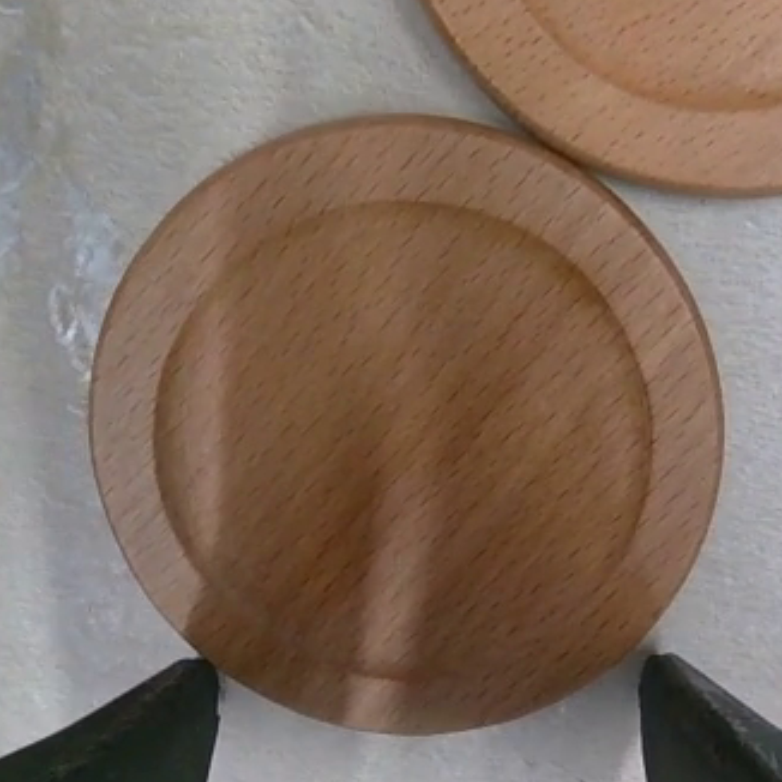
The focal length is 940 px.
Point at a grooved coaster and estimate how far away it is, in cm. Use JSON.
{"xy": [406, 413], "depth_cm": 13.0}
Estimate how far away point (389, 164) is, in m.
0.120
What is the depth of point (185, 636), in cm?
13.9
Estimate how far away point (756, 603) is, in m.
0.147
